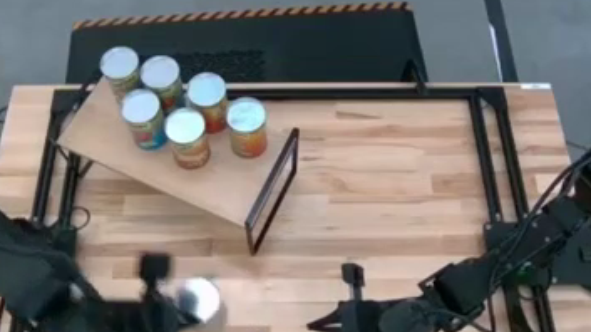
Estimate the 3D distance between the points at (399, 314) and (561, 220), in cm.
23.6
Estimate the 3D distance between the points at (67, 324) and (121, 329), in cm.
8.2
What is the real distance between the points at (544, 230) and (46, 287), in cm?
60.9
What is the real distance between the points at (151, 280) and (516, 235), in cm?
48.7
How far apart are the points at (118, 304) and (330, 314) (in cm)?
33.9
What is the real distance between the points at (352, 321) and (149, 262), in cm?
29.6
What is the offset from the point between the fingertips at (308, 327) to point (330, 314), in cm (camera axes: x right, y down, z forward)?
3.3, -2.8, -2.4
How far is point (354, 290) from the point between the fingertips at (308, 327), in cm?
9.8
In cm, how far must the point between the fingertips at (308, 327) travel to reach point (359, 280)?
11.8
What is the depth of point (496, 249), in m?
0.721
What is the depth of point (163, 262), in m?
0.714
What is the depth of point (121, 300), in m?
0.694
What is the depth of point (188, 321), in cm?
77.5
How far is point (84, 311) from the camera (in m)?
0.613
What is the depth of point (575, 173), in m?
0.679
